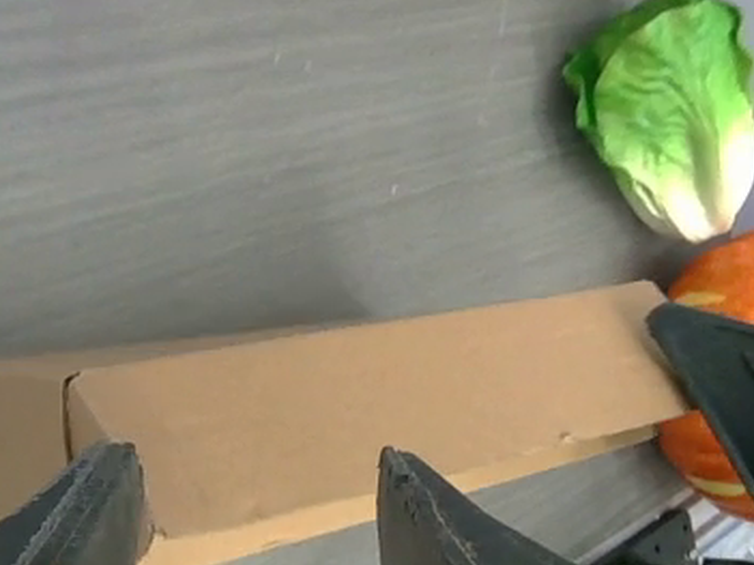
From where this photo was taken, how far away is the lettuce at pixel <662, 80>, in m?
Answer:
0.557 metres
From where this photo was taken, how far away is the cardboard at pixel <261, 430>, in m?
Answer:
0.236 metres
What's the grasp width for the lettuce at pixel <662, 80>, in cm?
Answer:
11.7 centimetres
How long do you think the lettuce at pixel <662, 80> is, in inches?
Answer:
6.9 inches
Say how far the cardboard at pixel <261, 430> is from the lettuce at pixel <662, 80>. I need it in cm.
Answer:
46.2 centimetres
